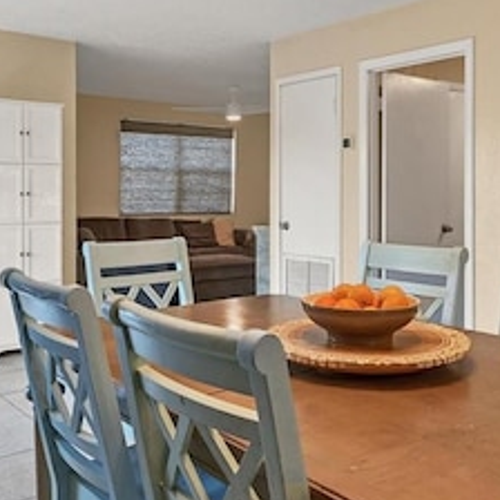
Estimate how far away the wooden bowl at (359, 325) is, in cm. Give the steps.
Opposite edges: (304, 311), (416, 316)
Physical span: about 26.3 cm
Span in the image = sqrt((416 - 304)^2 + (316 - 311)^2) = 112 px
Focal length: about 650 px
Distance from the camera = focal length * physical span / span in the image = 650 * 26.3 / 112 = 152.6 cm
